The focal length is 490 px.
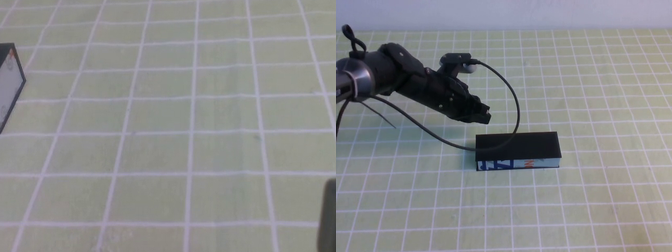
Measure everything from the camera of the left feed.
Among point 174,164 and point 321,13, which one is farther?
point 321,13

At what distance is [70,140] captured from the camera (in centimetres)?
35.7

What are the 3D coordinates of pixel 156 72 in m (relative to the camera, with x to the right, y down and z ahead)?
(-0.010, -0.044, 0.414)

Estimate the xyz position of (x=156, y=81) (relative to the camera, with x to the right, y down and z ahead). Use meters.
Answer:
(-0.009, -0.037, 0.405)

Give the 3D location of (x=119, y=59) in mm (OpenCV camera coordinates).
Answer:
(-42, -59, 433)

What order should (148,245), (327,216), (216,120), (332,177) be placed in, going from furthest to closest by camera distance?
(216,120) → (332,177) → (148,245) → (327,216)

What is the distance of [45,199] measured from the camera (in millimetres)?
316

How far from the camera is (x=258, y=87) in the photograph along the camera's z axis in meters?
0.390

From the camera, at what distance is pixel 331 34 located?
0.438 metres

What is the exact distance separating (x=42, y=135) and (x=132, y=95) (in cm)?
7.6

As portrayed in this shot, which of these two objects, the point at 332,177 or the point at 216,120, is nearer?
the point at 332,177

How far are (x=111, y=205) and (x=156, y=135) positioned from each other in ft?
0.228

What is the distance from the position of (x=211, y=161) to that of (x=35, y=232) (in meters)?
0.121

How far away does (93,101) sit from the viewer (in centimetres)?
39.1

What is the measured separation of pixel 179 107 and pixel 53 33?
170 mm

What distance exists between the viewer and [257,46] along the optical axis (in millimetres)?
433

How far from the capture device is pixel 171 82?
40.3cm

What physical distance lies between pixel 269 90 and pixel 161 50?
10.8 cm

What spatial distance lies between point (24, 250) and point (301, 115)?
8.26 inches

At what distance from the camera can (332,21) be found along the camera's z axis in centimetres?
45.5

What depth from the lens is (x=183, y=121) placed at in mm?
366

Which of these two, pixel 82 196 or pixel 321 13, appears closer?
pixel 82 196

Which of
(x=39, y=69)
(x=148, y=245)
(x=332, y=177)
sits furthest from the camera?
(x=39, y=69)
